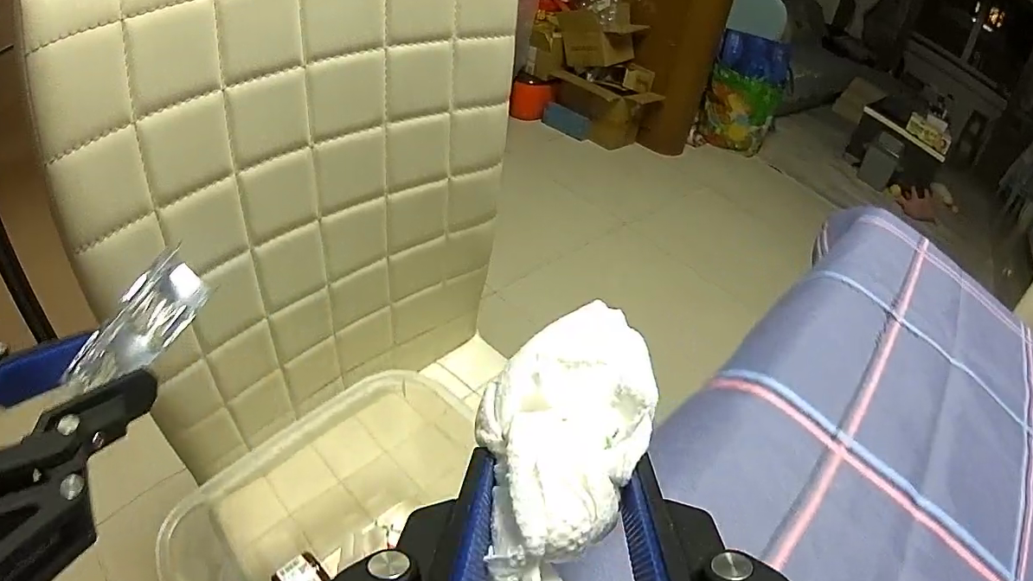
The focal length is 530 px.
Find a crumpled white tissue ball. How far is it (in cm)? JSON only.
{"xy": [573, 452], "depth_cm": 10.6}
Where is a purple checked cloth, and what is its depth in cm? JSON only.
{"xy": [949, 478], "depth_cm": 24.9}
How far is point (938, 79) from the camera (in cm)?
397.5
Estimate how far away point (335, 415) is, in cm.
37.8
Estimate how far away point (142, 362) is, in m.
0.158
